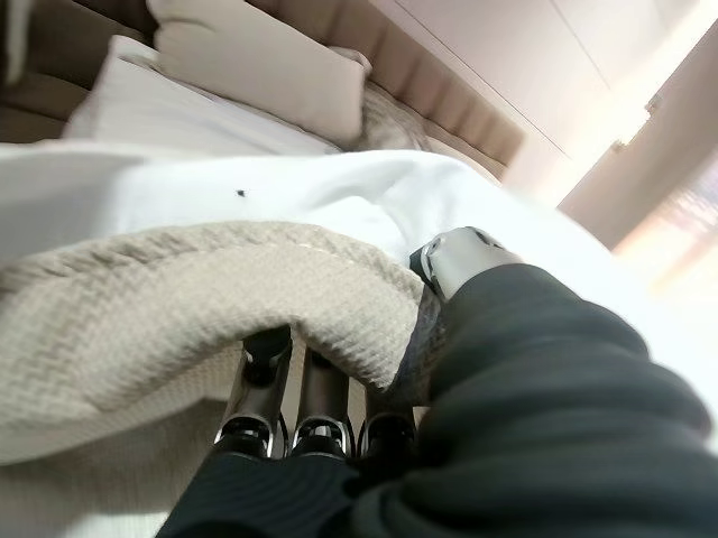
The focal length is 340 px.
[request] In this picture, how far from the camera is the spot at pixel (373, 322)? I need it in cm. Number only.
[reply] 8.9
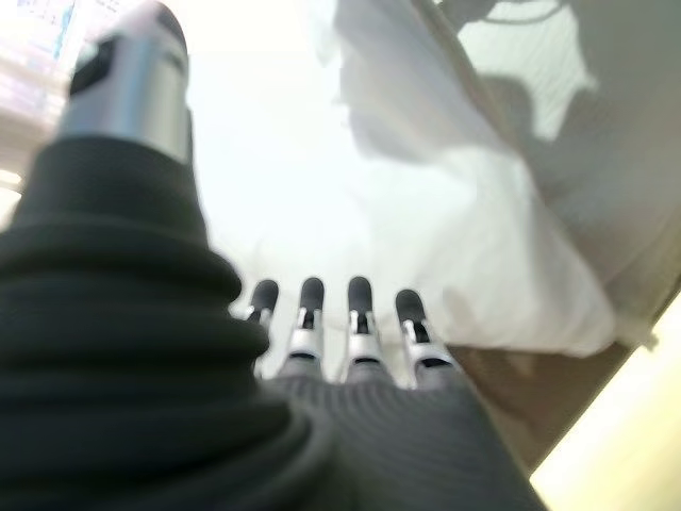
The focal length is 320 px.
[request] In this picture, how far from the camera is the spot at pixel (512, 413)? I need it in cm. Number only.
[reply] 40.6
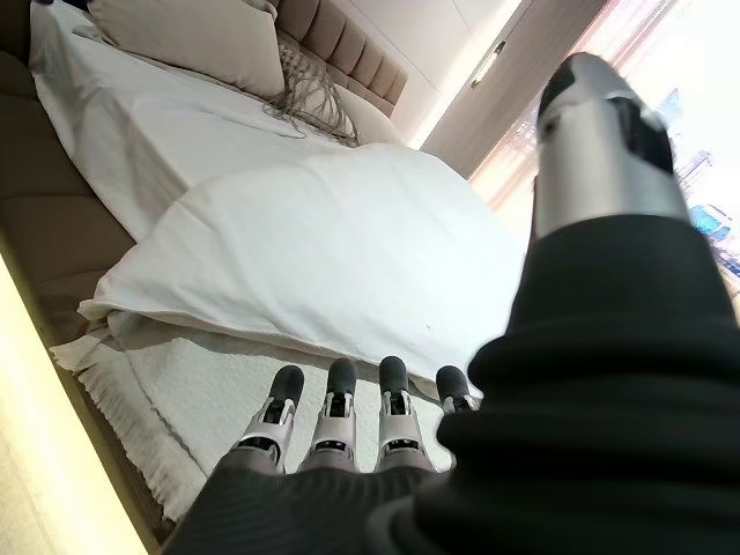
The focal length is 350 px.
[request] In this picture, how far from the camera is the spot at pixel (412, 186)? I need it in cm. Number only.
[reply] 89.7
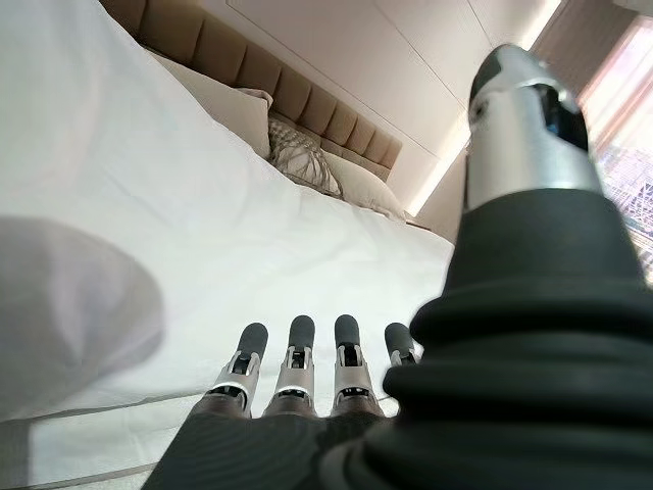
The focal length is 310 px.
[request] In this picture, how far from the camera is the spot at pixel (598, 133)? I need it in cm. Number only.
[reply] 231.4
